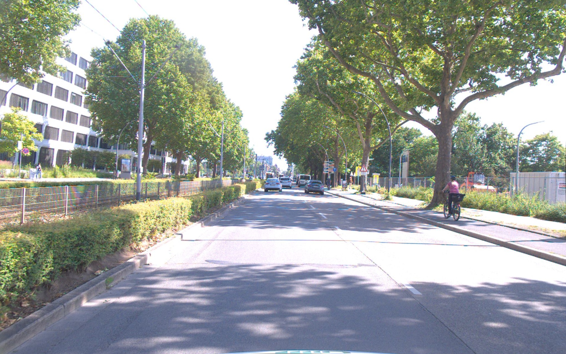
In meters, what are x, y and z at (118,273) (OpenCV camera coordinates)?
(-2.52, 1.41, 7.07)

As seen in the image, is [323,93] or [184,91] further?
[184,91]

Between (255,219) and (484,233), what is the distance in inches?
316

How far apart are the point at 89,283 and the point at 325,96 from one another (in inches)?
1615

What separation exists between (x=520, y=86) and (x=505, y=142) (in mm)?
56878

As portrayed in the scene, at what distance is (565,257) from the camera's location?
1065 cm

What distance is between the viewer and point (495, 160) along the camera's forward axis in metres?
74.7

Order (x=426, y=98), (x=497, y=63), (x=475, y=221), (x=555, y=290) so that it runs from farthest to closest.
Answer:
1. (x=426, y=98)
2. (x=497, y=63)
3. (x=475, y=221)
4. (x=555, y=290)

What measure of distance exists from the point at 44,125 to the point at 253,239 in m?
79.1

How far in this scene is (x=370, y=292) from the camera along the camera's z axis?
6.63 m

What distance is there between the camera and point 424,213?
23.4m

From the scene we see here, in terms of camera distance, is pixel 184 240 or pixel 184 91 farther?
pixel 184 91

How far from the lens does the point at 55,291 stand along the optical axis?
5.63 meters

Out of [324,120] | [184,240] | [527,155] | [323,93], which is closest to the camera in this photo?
[184,240]

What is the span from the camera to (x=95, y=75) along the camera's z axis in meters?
71.8

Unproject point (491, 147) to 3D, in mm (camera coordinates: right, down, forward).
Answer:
(32835, -4107, 76729)

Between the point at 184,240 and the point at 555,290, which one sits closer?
the point at 555,290

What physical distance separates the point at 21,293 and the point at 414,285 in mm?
5196

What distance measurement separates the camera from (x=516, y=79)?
931 inches

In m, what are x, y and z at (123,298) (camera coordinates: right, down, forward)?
(-2.12, 1.54, 6.16)

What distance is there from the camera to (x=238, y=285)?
22.8 ft

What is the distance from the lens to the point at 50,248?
5.17m

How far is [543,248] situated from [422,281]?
6.13 metres
